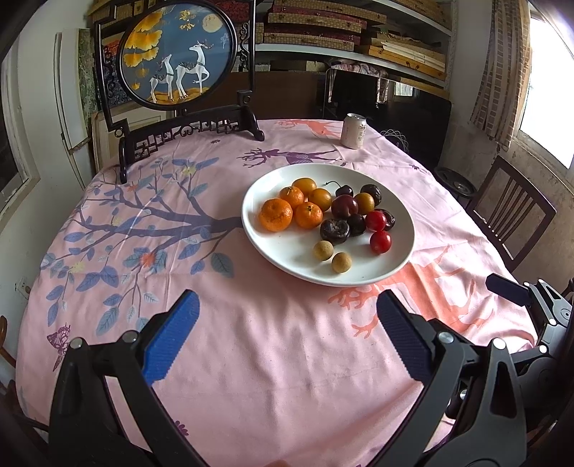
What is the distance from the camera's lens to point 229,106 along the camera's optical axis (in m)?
0.512

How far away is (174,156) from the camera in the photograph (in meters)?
0.470

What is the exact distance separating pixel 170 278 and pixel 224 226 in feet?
0.358

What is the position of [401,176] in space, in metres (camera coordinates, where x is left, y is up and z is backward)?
(-0.266, 0.118, -0.453)

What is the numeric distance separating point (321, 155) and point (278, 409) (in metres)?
0.494

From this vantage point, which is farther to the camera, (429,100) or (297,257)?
(429,100)

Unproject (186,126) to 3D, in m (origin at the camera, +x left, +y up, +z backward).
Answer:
(0.261, 0.261, -0.486)

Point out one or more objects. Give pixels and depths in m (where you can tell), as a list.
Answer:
- pink printed tablecloth (251,359): 0.184 m
- cherry (343,189)
- drink can (353,131): 0.521 m
- framed round deer screen (179,54): 0.349 m
- wooden chair (509,212)
- white plate (287,252): 0.278 m

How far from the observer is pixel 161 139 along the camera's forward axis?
0.465 m

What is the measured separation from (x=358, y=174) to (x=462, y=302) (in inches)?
11.20

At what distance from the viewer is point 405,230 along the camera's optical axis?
29.4 cm

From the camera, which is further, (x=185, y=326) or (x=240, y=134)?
(x=240, y=134)

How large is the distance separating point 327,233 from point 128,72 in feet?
1.758

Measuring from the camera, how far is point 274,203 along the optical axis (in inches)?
11.29

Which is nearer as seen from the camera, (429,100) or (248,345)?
(248,345)

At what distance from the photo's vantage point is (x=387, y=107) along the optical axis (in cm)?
108.6

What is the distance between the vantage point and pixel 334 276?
0.830ft

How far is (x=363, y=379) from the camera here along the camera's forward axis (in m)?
0.170
